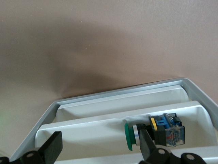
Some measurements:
From the viewpoint of this photo, the shallow white drawer at (x=102, y=133) is 20.8 centimeters away.
Getting the TCP in line with the green-capped button at (x=156, y=131) takes 6.9 centimeters right and 0.1 centimeters up.
The green-capped button at (x=156, y=131) has a depth from the camera of 16.7 centimeters.
